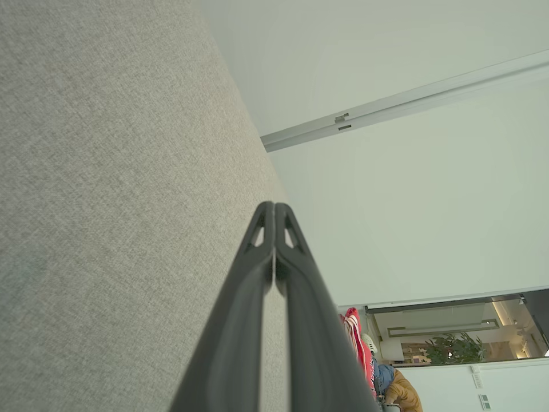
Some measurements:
- camera-to-point at (351, 79) distance: 65.1 centimeters
- range the point at (59, 135) to the point at (55, 375): 11.4 centimeters
- the point at (55, 375) z-depth: 12.1 centimeters
- estimated depth of the point at (110, 88): 16.7 centimeters
- the point at (363, 60) camera range: 62.1 centimeters
- d(the point at (325, 226), the point at (351, 79)): 50.8 centimeters
- 3D dist the point at (110, 88) to the point at (363, 60): 60.4 centimeters
- the point at (59, 135) distance from viewpoint: 13.4 centimeters
